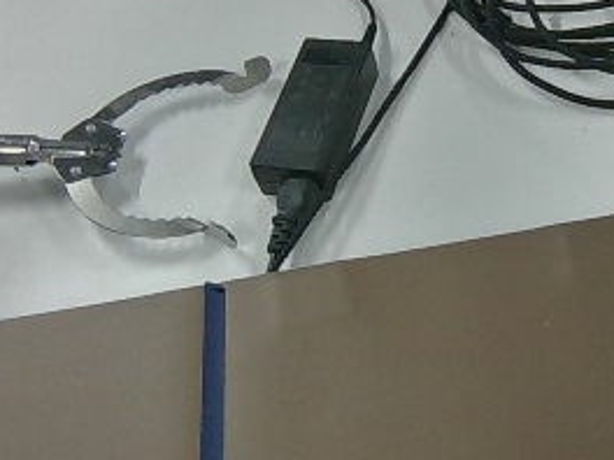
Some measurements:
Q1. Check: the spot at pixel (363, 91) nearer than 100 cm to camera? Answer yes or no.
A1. Yes

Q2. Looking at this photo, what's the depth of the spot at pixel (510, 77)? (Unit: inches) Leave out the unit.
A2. 26.0

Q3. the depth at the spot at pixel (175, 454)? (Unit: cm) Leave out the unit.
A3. 47.8

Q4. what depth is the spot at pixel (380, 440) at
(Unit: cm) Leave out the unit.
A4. 45.6

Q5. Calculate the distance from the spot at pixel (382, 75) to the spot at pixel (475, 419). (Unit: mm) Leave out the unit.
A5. 299

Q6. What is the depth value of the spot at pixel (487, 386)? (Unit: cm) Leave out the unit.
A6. 45.6

